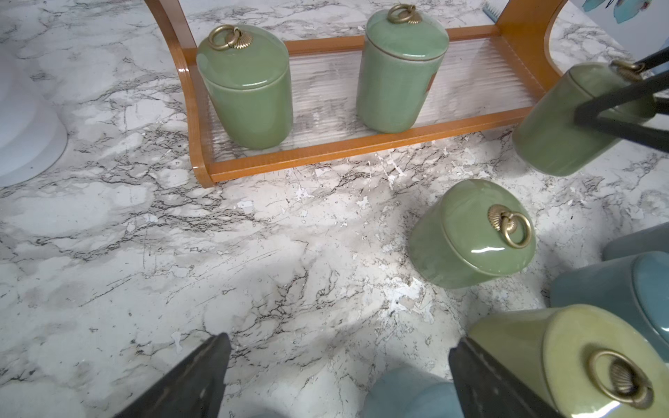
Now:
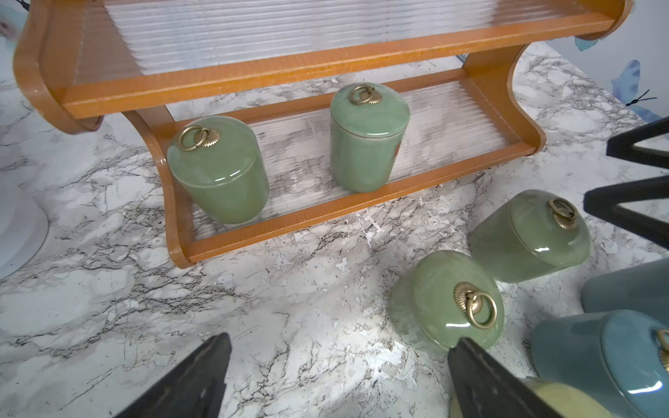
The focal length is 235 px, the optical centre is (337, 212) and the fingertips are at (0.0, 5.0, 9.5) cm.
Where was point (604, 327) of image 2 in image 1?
[636, 264]
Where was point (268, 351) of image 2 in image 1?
[286, 274]
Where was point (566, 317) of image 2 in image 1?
[590, 266]
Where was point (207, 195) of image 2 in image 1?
[232, 107]
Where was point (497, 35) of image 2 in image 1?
out of view
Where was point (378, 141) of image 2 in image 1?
[414, 65]
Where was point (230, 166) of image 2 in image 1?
[258, 74]
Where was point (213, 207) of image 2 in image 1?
[236, 125]
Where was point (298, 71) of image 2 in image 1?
out of view
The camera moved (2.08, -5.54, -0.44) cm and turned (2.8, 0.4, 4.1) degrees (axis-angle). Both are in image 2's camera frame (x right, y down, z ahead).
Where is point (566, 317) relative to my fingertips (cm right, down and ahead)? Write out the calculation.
In image 1: (590, 266)
Lens distortion: small
Without the rotation = (590, 266) rotated by (-2.8, -0.4, -4.1) degrees = (593, 259)
Shift in y = 259 - 317 = -58 px
Pixels from centre = 259 - 212 = 47 px
Depth = (focal length * move down - pixels from centre * move ahead) / shift = (235 * (-5.54) - 47 * (-0.44)) / (-58) = (-1301.9 - (-20.68)) / (-58) = -1281.22 / (-58) = 22.1 cm
Right of the camera ~ 21.6 cm
Down from the camera ~ 9.3 cm
From the fingertips = (right, down, depth) - fingertips = (21.6, 9.3, 22.1) - (0.0, 5.0, 9.5) = (21.6, 4.3, 12.6) cm
Between the fingers? no
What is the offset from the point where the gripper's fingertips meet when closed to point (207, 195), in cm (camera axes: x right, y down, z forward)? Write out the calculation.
In image 1: (232, 107)
Lens distortion: small
Without the rotation = (232, 107) rotated by (-2.8, -0.4, -4.1) degrees = (225, 128)
Shift in y = 128 - 195 = -67 px
Pixels from centre = 128 - 212 = -84 px
Depth = (focal length * move down - pixels from centre * move ahead) / shift = (235 * (-5.54) - (-84) * (-0.44)) / (-67) = (-1301.9 - 36.96) / (-67) = -1338.86 / (-67) = 20.0 cm
Right of the camera = (x - centre x) * depth / focal length = (207 - 337) * 20.0 / 235 = -11.1 cm
Down from the camera = (y - centre y) * depth / focal length = (195 - 212) * 20.0 / 235 = -1.4 cm
From the fingertips = (right, down, depth) - fingertips = (-11.1, -1.4, 20.0) - (0.0, 5.0, 9.5) = (-11.1, -6.4, 10.5) cm
Between the fingers? no
